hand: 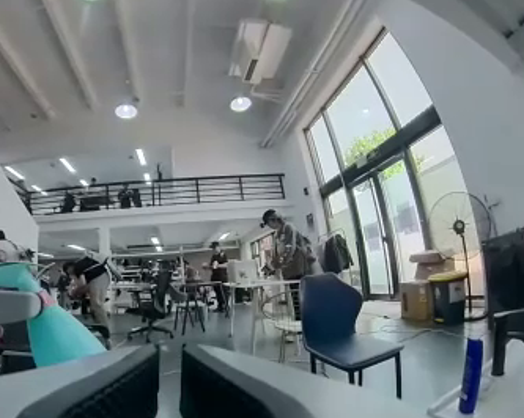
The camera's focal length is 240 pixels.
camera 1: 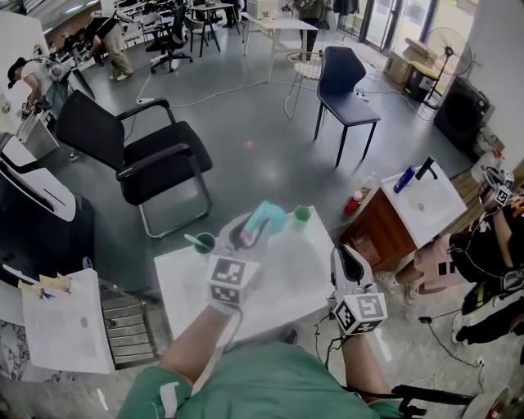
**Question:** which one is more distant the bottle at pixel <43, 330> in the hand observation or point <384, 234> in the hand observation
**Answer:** point <384, 234> in the hand observation

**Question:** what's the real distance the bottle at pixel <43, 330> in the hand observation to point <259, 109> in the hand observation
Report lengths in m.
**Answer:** 6.90 metres

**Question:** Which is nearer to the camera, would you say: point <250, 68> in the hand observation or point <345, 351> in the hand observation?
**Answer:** point <345, 351> in the hand observation

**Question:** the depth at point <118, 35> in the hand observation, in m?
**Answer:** 3.76 metres

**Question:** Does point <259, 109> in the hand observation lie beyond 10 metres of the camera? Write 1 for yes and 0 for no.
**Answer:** 0

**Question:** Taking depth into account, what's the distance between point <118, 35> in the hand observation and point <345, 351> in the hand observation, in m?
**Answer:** 6.00 metres

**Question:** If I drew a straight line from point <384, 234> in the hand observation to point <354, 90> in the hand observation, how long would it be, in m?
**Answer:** 2.66 metres

